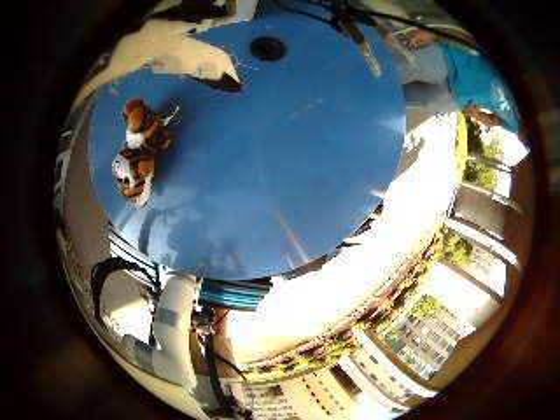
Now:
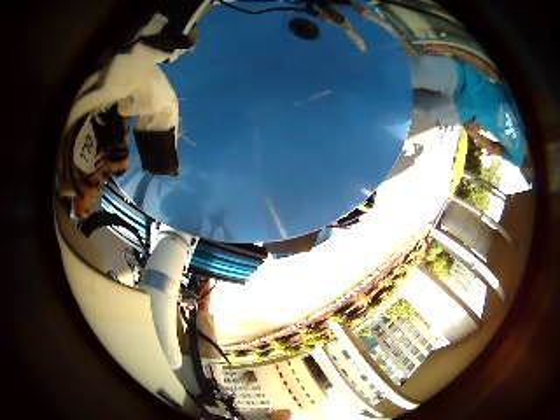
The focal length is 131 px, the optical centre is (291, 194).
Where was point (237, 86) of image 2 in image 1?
[208, 135]
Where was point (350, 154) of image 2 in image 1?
[343, 178]
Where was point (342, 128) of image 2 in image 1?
[328, 153]
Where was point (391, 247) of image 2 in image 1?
[407, 247]
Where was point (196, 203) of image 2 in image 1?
[194, 250]
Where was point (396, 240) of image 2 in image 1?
[411, 239]
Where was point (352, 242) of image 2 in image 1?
[366, 250]
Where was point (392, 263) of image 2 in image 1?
[411, 262]
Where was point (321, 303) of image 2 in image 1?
[342, 314]
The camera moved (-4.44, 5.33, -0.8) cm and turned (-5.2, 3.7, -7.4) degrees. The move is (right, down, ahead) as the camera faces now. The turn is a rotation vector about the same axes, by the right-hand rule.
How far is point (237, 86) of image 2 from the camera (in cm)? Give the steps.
Match in image 1: (208, 135)
Lens distortion: too large to triangulate
Depth by eye: about 18.0 cm
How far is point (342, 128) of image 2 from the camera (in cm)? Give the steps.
Match in image 1: (328, 153)
Lens distortion: too large to triangulate
Depth by eye: about 28.7 cm
